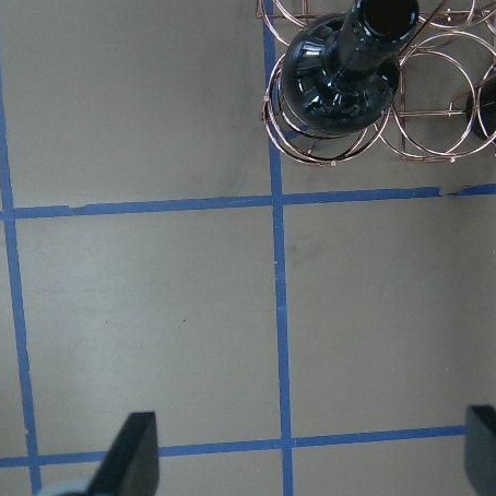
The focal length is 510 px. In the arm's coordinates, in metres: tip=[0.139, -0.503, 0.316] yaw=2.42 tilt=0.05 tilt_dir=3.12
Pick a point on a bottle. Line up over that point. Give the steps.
Bottle: at (339, 81)
Going straight down, the gripper lands at: (270, 276)
Error right in the picture ~ 0.033 m
Error up in the picture ~ 0.135 m
Picture right, in the arm's axes = (cos(yaw), sin(yaw)) = (cos(2.42), sin(2.42)) = (-0.751, 0.661)
Picture up, in the arm's axes = (-sin(yaw), cos(yaw)) = (-0.661, -0.751)
Move = error right * picture right + error up * picture up = 0.033 * (-0.751, 0.661) + 0.135 * (-0.661, -0.751) = (-0.114, -0.080) m
New position = tip + move = (0.139, -0.503) + (-0.114, -0.080) = (0.025, -0.583) m
Distance to move = sqrt((-0.114)**2 + (-0.080)**2) = 0.139 m
Already lined up (within 0.02 m)? 0.139 >= 0.02, so no
